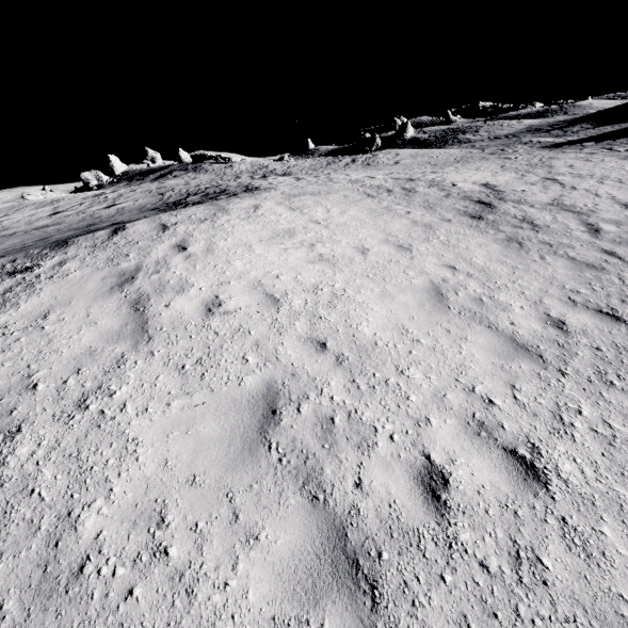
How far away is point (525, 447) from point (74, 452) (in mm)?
4982

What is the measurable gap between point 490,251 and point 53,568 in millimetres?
9467

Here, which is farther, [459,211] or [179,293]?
[459,211]

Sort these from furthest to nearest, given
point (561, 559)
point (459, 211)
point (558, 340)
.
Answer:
point (459, 211)
point (558, 340)
point (561, 559)

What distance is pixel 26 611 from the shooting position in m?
2.61

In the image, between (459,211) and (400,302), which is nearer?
(400,302)

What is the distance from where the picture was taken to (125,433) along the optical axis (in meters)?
3.86

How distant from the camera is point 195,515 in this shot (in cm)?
317

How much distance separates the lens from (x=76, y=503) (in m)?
3.24

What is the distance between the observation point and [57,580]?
2.76 meters

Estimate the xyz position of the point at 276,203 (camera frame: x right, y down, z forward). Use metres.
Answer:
(-1.24, -3.66, 11.40)

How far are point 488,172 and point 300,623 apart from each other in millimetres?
22016

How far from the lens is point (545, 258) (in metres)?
8.10

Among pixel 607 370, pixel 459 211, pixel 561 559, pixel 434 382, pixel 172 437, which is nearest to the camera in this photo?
pixel 561 559

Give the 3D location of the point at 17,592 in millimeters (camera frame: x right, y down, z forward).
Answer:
(-2422, 2275, 2706)

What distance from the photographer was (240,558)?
9.52 ft

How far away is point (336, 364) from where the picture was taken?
482cm

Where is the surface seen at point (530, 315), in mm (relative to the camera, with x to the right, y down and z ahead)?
(3865, 25, 6132)

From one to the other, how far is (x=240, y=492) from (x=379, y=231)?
7.85 m

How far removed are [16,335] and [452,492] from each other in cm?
639

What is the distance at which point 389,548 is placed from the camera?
2981mm

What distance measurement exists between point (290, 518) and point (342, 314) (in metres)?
3.38
